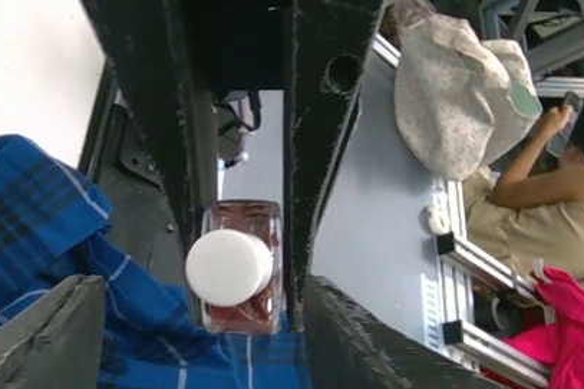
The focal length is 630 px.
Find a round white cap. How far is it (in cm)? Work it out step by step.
Pixel: (231, 263)
Edges: (187, 255), (268, 282)
Apparent size = sqrt((268 - 187)^2 + (282 - 255)^2) = 85 px
Actual size: about 2.2 cm
Depth = focal length * actual size / apparent size = 630 * 2.2 / 85 = 16.3 cm
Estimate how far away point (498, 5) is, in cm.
263.6
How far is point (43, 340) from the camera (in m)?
0.10
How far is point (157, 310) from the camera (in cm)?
38.6
